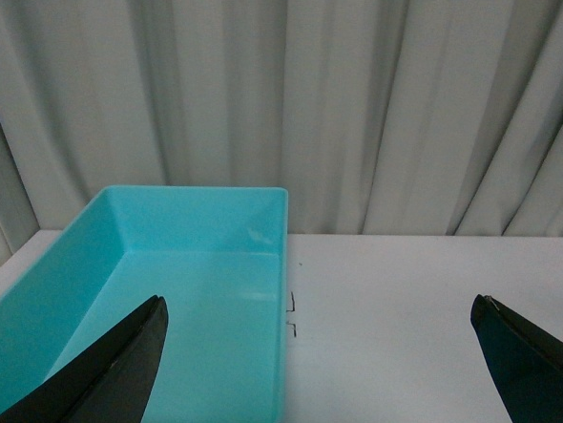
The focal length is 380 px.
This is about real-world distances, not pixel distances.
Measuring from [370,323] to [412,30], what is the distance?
0.332 metres

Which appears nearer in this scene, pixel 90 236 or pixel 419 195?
pixel 90 236

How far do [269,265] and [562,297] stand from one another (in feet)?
1.252

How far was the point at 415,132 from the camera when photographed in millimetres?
488

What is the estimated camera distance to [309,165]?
1.737 feet

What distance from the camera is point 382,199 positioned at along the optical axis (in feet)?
1.820

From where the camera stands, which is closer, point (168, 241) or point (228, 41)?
point (228, 41)

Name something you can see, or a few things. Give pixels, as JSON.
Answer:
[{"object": "empty teal bin", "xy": [71, 289]}]

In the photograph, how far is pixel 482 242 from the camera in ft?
1.925

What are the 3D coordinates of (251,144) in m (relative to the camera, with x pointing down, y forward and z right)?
(-0.090, 0.519, -0.041)

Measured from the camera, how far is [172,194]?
0.498 meters

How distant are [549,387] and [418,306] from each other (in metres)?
0.414

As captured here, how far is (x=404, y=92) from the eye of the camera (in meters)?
0.458

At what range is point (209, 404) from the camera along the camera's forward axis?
0.345m

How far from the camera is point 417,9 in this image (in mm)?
410

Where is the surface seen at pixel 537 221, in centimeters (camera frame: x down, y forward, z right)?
(1.5, 58.1, 39.4)

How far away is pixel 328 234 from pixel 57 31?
1.451 feet
